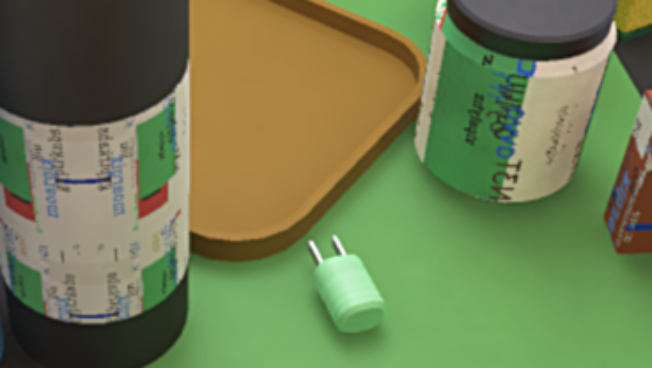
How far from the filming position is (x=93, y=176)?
50.7 centimetres

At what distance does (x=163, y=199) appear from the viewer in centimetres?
53.9

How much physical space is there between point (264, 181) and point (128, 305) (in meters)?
0.15

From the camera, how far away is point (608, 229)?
69.1 centimetres

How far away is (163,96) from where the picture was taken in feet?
1.65

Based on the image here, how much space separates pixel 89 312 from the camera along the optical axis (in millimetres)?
562

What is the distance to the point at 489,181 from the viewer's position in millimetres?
686

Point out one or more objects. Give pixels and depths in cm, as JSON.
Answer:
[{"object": "charger", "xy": [348, 291], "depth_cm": 62.0}, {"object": "jar", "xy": [514, 71], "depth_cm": 63.8}]

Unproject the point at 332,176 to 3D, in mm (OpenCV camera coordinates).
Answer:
(3, -4, 685)

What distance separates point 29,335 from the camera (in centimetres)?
58.8

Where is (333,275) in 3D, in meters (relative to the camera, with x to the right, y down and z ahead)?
(0.004, 0.044, 0.627)

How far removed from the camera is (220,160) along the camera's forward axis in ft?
2.32
